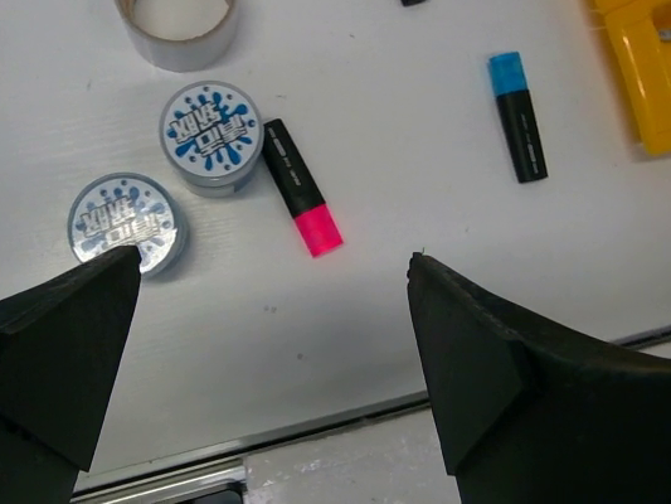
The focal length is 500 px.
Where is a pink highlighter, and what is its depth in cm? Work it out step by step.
Position in the image: (302, 184)
Edges: (266, 122), (329, 251)
Apparent size = √((329 − 266)² + (251 − 122)²) = 144 px
Actual size ≈ 10.5 cm
Distance = focal length × actual size / apparent size = 500 × 10.5 / 144 = 36.5 cm
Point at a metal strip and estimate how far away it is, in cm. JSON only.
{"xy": [168, 486], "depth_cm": 33.3}
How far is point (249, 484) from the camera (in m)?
0.334
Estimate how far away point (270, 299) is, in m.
0.360
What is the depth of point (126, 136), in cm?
36.2
